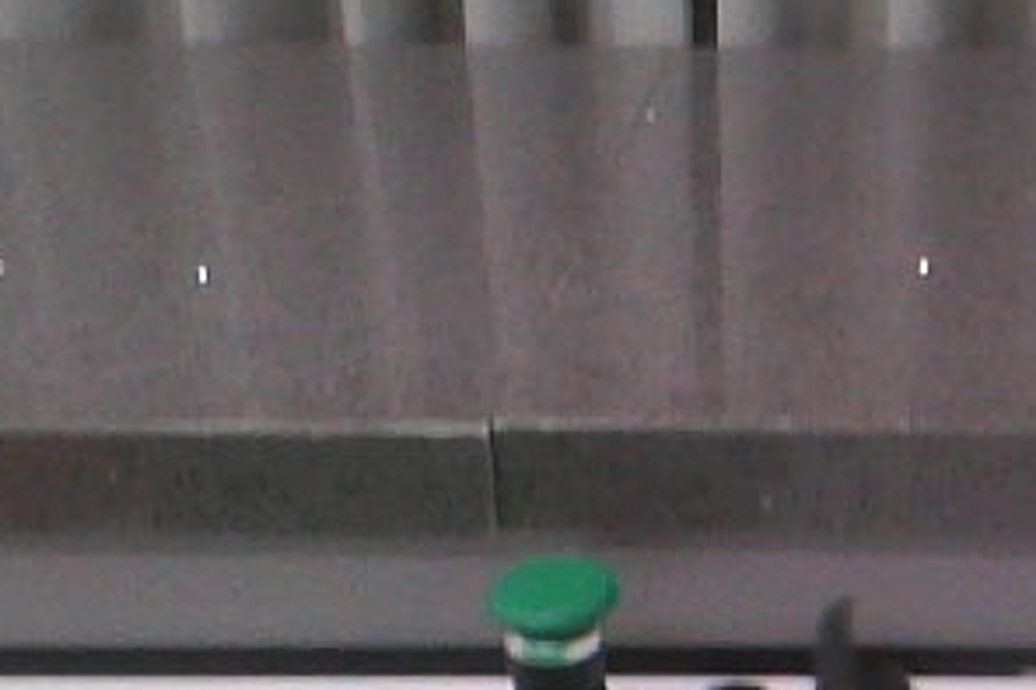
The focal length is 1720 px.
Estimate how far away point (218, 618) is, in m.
0.607
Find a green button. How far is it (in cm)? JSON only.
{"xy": [551, 597], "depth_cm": 50.4}
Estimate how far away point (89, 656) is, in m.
0.614
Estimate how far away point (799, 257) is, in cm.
73.1
